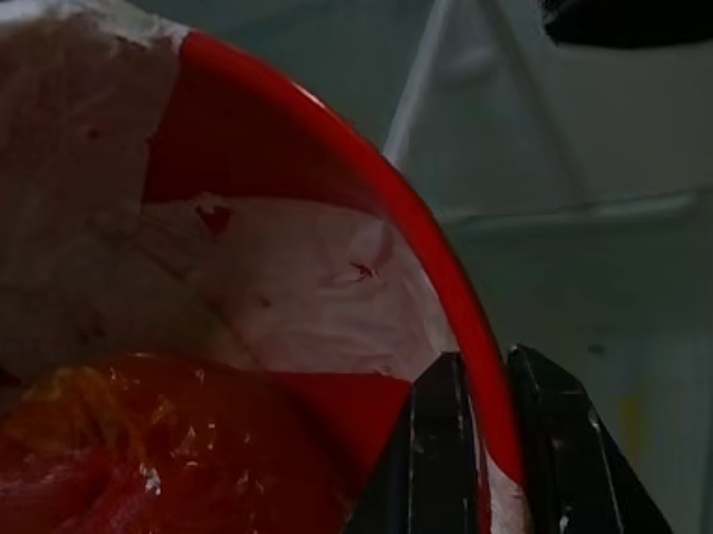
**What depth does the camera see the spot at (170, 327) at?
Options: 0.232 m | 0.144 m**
0.144 m

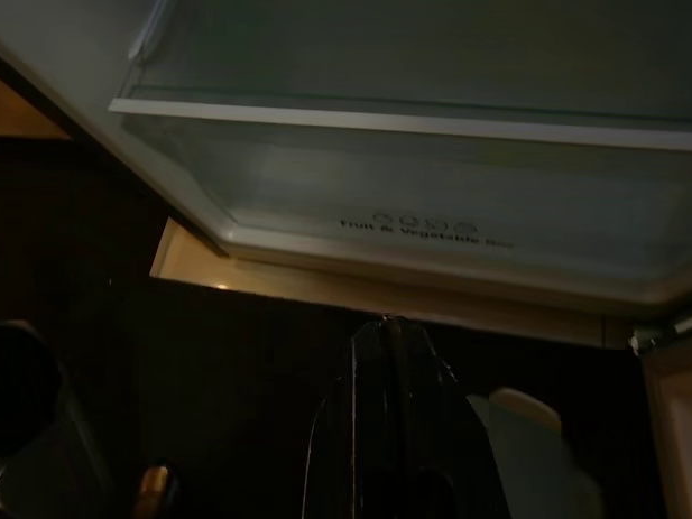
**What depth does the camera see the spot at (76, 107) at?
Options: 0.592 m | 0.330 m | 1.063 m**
0.330 m

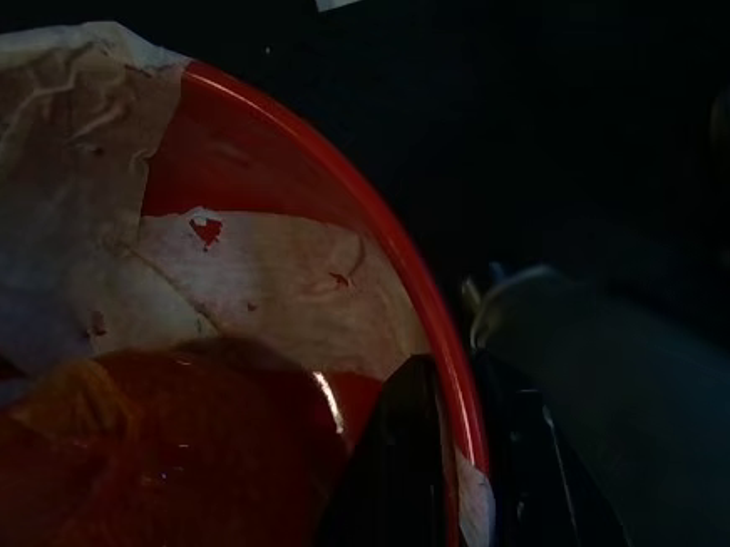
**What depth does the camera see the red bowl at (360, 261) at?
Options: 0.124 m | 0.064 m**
0.124 m

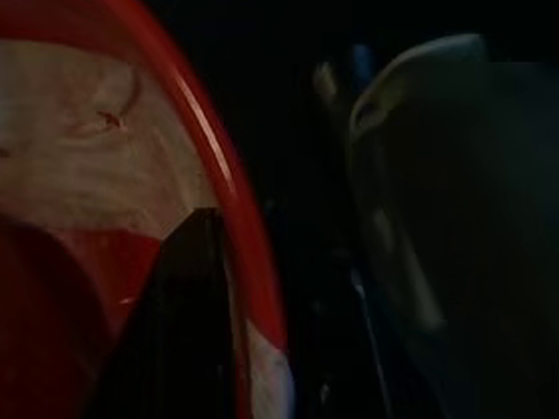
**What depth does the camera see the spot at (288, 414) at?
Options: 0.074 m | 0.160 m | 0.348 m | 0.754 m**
0.074 m

